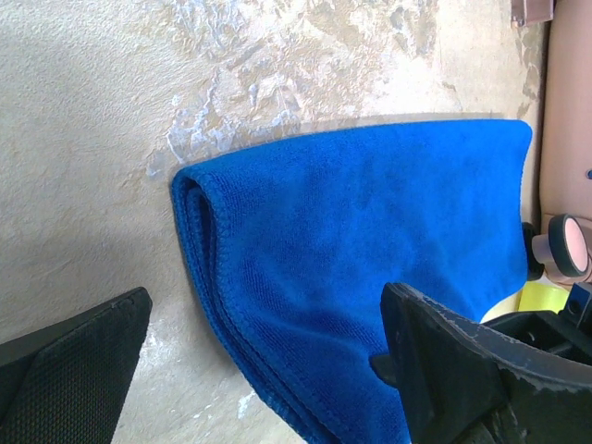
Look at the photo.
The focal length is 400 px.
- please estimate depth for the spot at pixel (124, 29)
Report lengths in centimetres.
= 13.7
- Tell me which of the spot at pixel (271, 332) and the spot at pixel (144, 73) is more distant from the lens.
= spot at pixel (271, 332)
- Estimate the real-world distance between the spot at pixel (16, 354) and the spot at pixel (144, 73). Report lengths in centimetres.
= 10.3
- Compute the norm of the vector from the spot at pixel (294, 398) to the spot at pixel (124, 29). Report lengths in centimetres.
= 14.9
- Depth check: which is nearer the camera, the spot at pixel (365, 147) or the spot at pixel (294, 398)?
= spot at pixel (294, 398)
